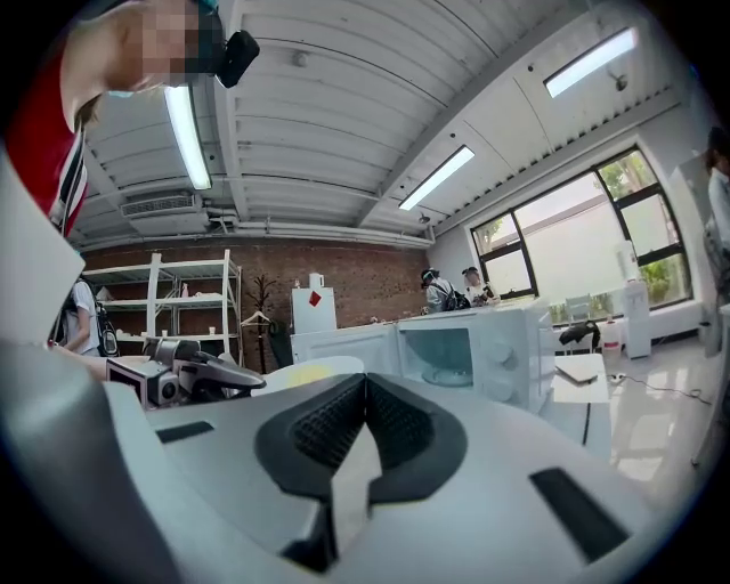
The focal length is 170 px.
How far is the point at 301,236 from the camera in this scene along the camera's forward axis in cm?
250.6

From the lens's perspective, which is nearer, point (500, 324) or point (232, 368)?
point (232, 368)

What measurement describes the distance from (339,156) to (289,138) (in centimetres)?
57.2

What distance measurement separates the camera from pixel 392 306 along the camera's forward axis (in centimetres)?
313.5

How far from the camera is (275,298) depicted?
2333 mm

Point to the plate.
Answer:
(300, 371)

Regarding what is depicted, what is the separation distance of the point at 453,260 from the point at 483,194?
1.351 metres

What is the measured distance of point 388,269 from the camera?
10.755 feet

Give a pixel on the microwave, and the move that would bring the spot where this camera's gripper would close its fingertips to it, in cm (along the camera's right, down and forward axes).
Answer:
(480, 349), offset (23.8, 6.7, 18.7)

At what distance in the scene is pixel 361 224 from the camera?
2.807 m

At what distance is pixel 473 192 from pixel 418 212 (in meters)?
1.023

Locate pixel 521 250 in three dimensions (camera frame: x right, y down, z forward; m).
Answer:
(2.548, -0.630, 2.175)

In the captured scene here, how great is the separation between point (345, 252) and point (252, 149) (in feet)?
6.668

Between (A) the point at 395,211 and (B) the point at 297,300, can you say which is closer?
(B) the point at 297,300

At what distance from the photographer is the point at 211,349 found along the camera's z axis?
140.8 centimetres

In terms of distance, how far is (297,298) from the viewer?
191.5cm

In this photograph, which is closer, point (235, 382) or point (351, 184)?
point (235, 382)

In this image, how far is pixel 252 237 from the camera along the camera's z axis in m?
2.362

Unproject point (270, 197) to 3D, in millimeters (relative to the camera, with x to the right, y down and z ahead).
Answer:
(-1318, -1288, 2085)
